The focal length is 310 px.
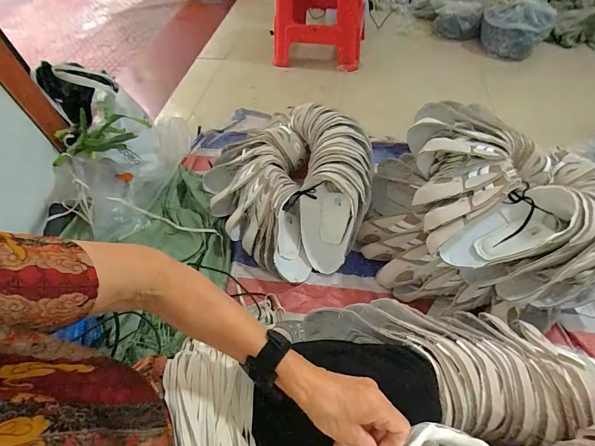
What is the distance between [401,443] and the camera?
0.296 m

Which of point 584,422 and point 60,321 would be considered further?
point 584,422

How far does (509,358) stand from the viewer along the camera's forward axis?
0.443 meters

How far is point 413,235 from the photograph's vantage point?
71.1 centimetres

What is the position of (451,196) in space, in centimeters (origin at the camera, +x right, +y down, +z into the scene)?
(30.2, -5.1, 60.1)

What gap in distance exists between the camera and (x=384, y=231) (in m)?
0.759

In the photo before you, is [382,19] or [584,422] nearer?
[584,422]

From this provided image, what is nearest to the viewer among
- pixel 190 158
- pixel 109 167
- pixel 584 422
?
pixel 584 422

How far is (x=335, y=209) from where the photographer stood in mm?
781

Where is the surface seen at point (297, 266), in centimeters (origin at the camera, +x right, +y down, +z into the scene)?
(-0.1, 11.3, 79.4)

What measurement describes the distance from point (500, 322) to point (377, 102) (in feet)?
3.527

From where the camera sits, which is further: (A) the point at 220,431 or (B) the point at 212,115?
(B) the point at 212,115

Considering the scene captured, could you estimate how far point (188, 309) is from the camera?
0.305 metres

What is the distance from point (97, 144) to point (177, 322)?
0.624m

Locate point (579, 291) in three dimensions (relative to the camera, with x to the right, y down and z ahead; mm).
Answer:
(514, 125, 559)

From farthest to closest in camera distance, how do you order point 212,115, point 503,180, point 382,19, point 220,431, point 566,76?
point 382,19 → point 566,76 → point 212,115 → point 503,180 → point 220,431

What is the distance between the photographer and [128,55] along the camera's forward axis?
163.0cm

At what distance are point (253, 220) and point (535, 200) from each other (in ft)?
2.000

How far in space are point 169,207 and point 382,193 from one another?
61.9cm

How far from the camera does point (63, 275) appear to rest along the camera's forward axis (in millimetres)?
224

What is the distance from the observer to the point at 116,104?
84.1 centimetres

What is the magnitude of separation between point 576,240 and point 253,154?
0.729 meters

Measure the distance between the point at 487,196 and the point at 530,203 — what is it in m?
0.116
